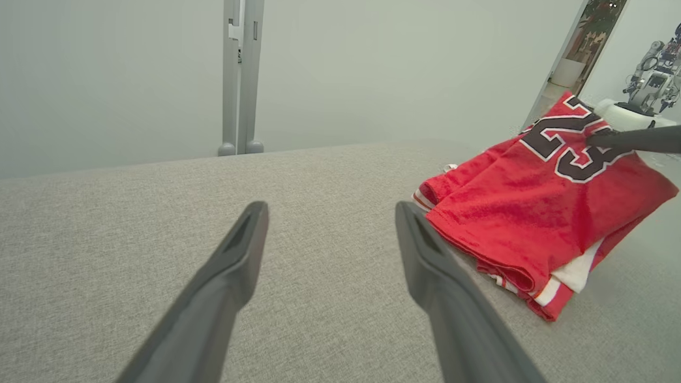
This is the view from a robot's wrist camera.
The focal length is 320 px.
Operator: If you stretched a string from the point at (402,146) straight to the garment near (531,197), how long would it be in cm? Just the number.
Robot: 28
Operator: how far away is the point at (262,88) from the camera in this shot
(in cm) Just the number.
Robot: 71
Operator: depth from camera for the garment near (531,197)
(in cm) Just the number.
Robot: 33
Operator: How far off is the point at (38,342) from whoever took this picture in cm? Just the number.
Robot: 17
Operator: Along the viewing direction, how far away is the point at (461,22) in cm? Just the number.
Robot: 88
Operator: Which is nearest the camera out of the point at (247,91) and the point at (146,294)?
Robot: point at (146,294)
